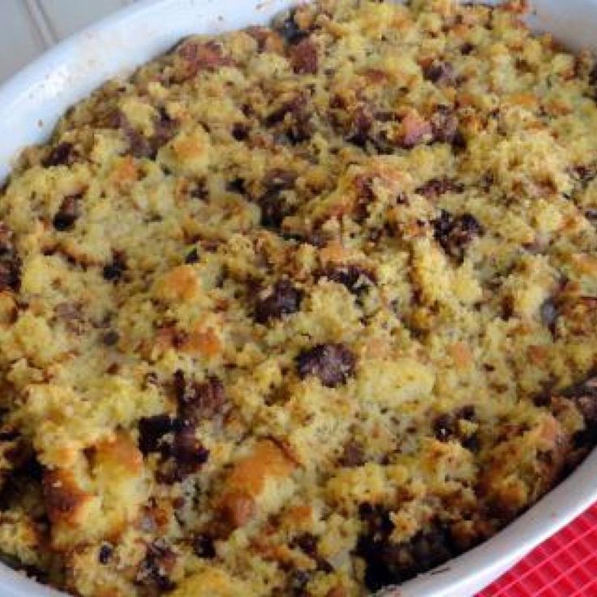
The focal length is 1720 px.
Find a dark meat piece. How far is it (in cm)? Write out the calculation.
Location: (404, 556)
Endpoints: (367, 564), (454, 543)
Apparent size = √((454 − 367)² + (564 − 543)²) = 89 px
Physical size ≈ 3.5 cm
Distance = focal length × physical size ÷ apparent size = 1720 × 3.5 ÷ 89 = 67.6 cm
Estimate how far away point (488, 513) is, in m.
0.683
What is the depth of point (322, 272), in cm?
74.1
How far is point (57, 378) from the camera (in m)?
0.716
